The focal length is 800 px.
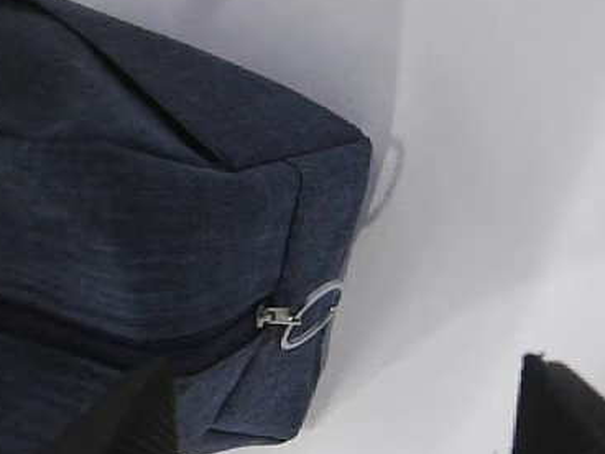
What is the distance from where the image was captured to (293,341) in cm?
27.7

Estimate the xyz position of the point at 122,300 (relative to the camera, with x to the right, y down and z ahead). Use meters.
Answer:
(-0.042, 0.017, 0.192)

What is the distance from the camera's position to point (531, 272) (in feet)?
1.06

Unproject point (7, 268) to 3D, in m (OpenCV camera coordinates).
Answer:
(-0.071, 0.010, 0.199)

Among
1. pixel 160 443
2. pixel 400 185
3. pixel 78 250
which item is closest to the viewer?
pixel 160 443

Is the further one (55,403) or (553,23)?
(553,23)

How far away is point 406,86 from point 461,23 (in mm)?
34

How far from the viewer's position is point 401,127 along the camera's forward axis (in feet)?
1.12

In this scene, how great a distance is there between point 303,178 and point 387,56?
0.357 feet

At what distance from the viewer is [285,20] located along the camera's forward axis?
361mm

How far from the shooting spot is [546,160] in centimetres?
32.2

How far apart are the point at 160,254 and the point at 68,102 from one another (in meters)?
0.04

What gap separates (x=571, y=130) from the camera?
0.32 metres

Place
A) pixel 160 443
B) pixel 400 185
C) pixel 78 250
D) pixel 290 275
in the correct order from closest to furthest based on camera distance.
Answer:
pixel 160 443 < pixel 78 250 < pixel 290 275 < pixel 400 185

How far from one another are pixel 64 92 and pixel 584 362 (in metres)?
0.22

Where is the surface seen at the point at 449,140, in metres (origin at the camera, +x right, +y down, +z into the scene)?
(0.062, -0.036, 0.335)

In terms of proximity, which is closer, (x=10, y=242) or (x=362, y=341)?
(x=10, y=242)

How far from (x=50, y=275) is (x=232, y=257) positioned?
0.05 metres

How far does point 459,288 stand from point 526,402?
22.5cm

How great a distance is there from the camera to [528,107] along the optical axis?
32.5cm

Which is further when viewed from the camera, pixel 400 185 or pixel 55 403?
pixel 400 185

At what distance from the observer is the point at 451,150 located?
0.34 m

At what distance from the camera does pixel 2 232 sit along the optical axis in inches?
7.74
